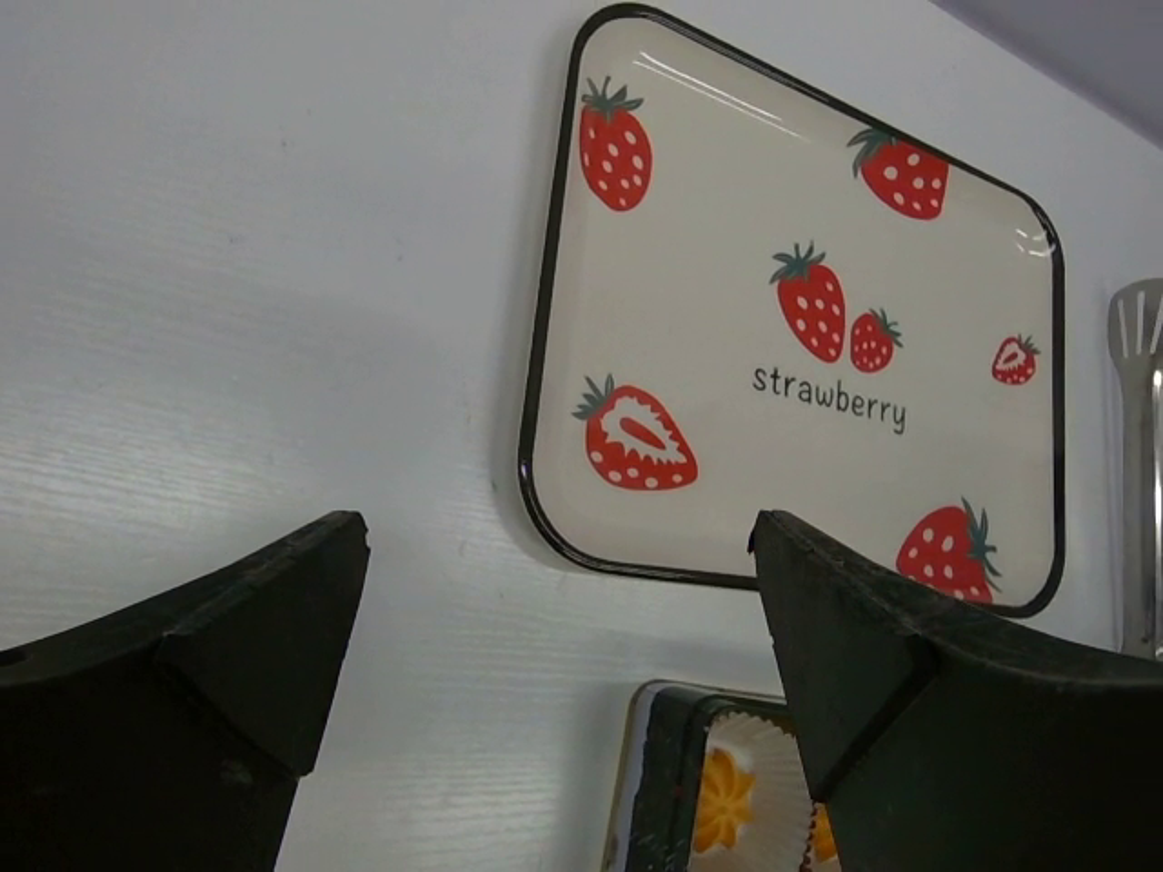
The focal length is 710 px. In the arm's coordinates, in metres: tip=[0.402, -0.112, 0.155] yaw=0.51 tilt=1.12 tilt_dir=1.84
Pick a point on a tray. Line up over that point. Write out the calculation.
Tray: at (802, 309)
Spot straight below the gripper: (415, 546)
Error right in the image ≈ 0.195 m
Error up in the image ≈ 0.123 m
Image right, in the arm's axes = (cos(yaw), sin(yaw)) = (cos(0.51), sin(0.51)) = (0.873, 0.488)
Image up, in the arm's axes = (-sin(yaw), cos(yaw)) = (-0.488, 0.873)
Move = error right × image right + error up × image up = 0.195 × (0.873, 0.488) + 0.123 × (-0.488, 0.873) = (0.110, 0.203) m
Goal = tip + move = (0.402, -0.112) + (0.110, 0.203) = (0.512, 0.091) m
Distance to move = √(0.110² + 0.203²) = 0.231 m
Lined up before moving (within 0.02 m)? 0.231 ≥ 0.02, so no
